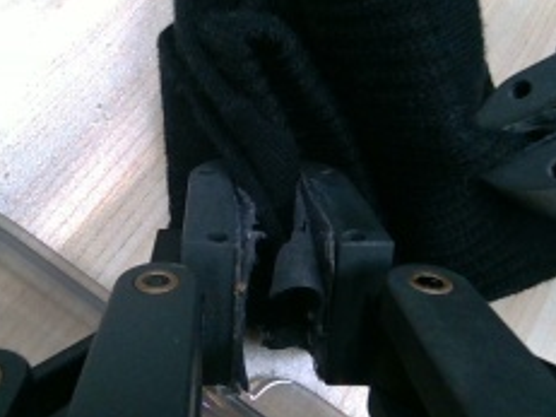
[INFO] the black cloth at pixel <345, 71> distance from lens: 0.090 meters
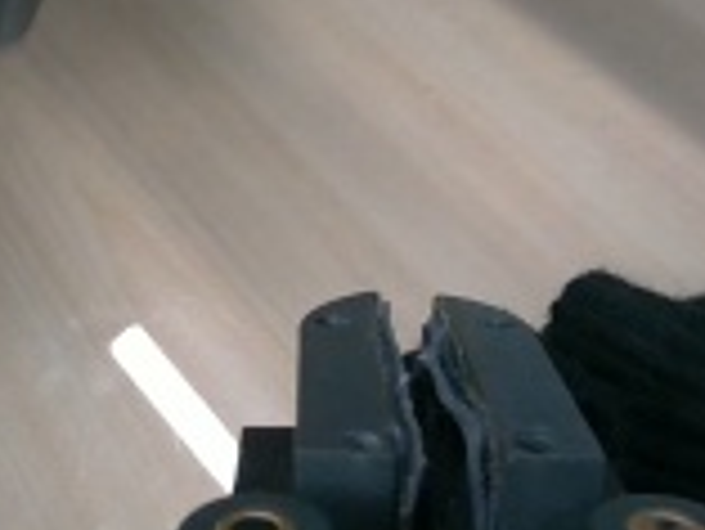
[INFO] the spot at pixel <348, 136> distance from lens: 0.193 meters
